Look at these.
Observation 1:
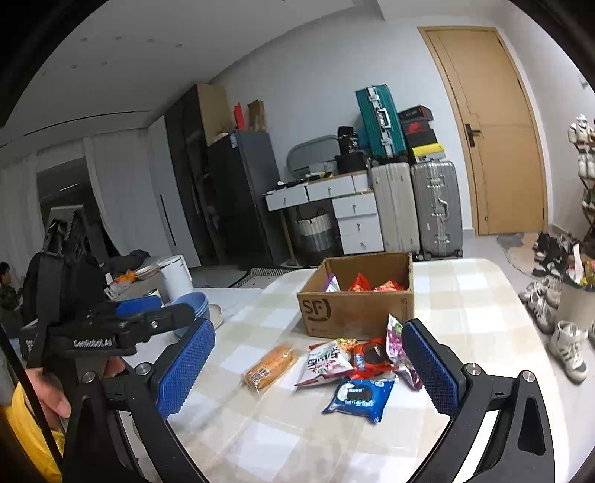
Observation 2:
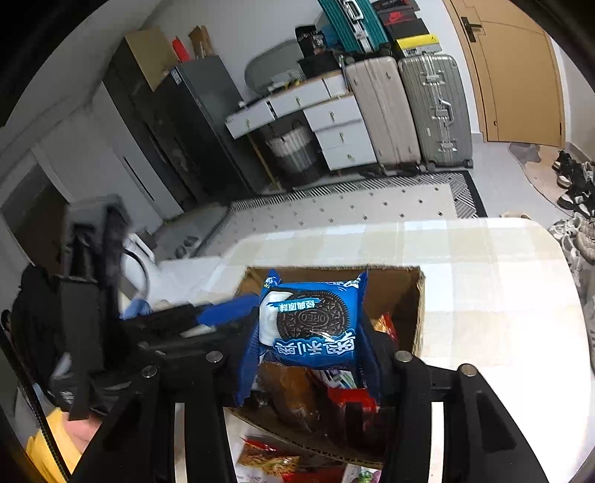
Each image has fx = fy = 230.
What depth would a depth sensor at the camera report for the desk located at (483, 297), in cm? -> 23.4 cm
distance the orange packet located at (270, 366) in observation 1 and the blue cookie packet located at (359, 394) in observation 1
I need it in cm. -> 16.3 cm
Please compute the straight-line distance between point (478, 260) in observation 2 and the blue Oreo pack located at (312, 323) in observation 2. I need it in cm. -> 30.4 cm
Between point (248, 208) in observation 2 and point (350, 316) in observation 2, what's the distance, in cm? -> 208.4 cm
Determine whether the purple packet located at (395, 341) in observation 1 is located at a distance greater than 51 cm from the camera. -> no
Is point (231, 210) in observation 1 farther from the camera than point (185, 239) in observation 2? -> yes
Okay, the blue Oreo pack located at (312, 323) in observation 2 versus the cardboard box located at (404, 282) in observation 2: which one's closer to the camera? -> the blue Oreo pack
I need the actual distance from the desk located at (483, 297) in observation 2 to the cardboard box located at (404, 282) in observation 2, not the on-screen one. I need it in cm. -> 15.0 cm
